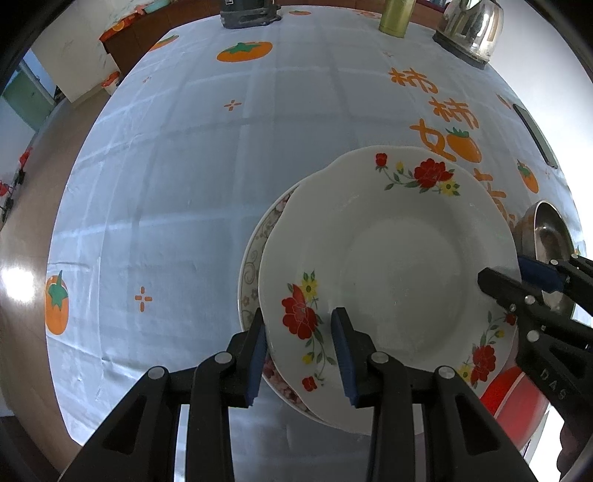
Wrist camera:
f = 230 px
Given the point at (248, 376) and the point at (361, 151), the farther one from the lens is the point at (361, 151).
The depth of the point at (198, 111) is 8.1 in.
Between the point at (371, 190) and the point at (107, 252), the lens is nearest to the point at (371, 190).
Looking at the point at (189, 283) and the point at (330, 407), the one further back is the point at (189, 283).
